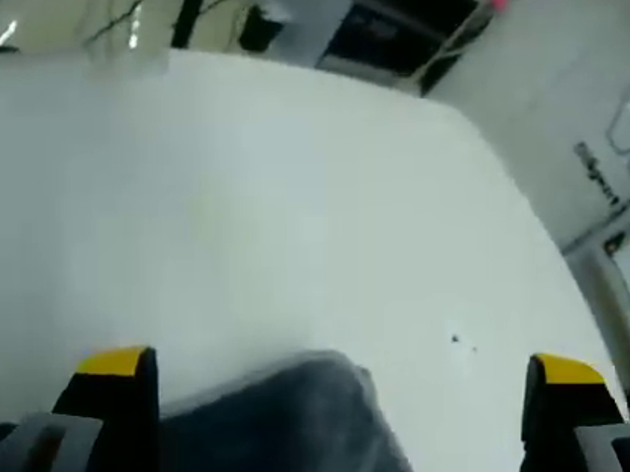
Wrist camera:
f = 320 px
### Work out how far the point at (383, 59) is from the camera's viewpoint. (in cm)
201.7 cm

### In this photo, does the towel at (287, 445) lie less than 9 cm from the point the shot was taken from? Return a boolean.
false

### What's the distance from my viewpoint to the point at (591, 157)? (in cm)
161.0 cm

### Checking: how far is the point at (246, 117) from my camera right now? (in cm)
35.9 cm

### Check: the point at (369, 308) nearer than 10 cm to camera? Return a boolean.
false

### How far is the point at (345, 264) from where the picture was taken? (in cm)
31.3 cm

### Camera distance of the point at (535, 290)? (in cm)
48.9 cm

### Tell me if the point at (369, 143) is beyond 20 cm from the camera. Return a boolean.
true

